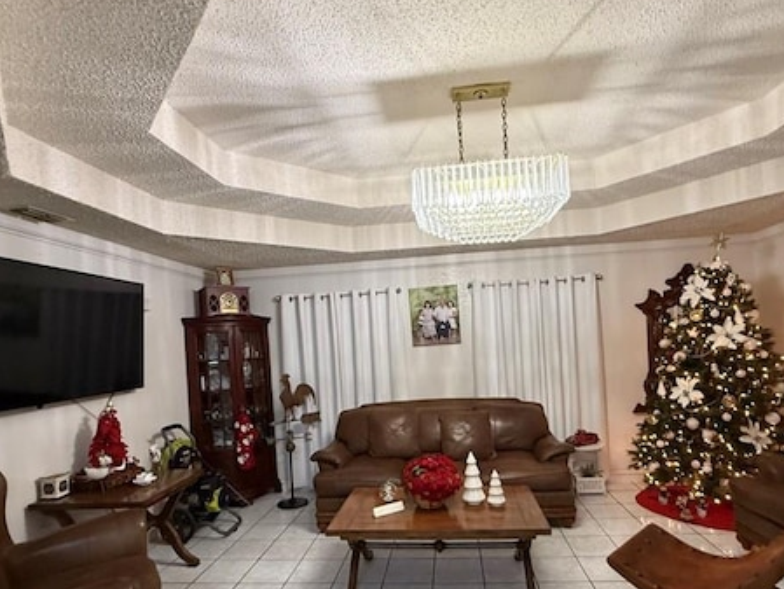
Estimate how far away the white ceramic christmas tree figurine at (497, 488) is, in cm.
289.5
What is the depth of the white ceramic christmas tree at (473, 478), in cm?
292.2
